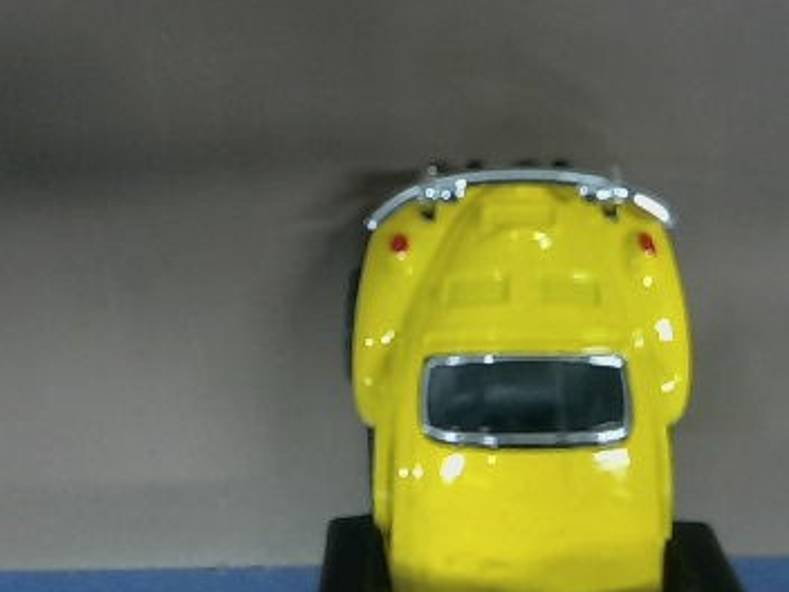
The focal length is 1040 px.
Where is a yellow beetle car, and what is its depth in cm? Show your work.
Position in the image: (523, 328)
Opposite edges: (373, 455), (669, 455)
Apparent span = 669 - 373 = 296 px
Actual span ~ 3.9 cm
Depth = focal length * actual span / apparent span = 1040 * 3.9 / 296 = 13.7 cm
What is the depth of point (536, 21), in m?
0.142
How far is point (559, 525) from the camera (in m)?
0.132
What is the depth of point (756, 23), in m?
0.140
